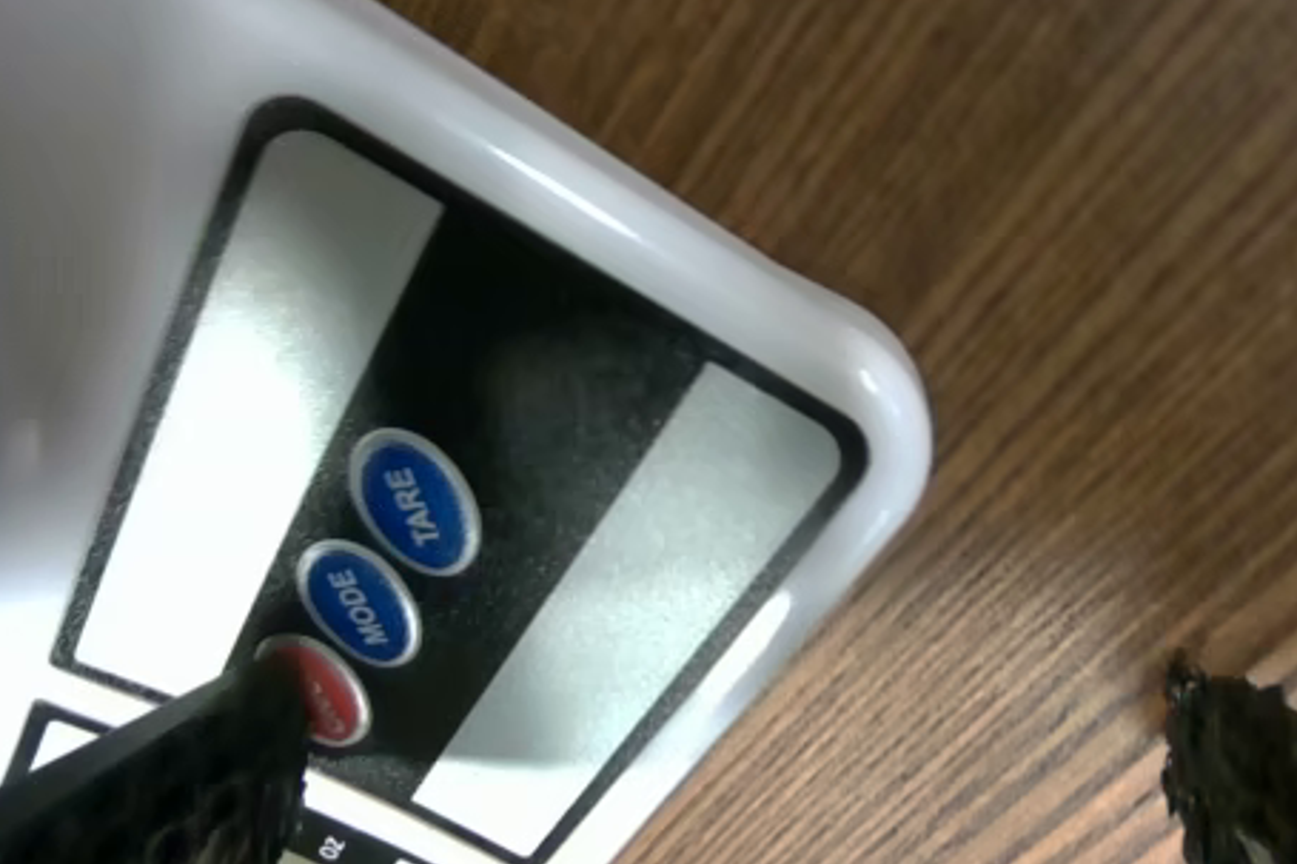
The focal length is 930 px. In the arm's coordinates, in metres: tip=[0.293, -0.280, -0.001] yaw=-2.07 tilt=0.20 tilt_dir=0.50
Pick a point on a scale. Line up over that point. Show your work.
Scale: pixel (334, 394)
Spot straight below the gripper: (747, 715)
Error right in the image: about -0.034 m
Error up in the image: about 0.036 m
Image right, in the arm's axes = (cos(yaw), sin(yaw)) = (cos(-2.07), sin(-2.07)) = (-0.479, -0.878)
Image up, in the arm's axes = (-sin(yaw), cos(yaw)) = (0.878, -0.479)
Move = error right * image right + error up * image up = -0.034 * (-0.479, -0.878) + 0.036 * (0.878, -0.479) = (0.048, 0.013) m
Target = tip + move = (0.293, -0.280) + (0.048, 0.013) = (0.341, -0.267) m
Distance to move = sqrt(0.048^2 + 0.013^2) = 0.050 m
Lined up already (within 0.02 m)? 0.050 >= 0.02, so no
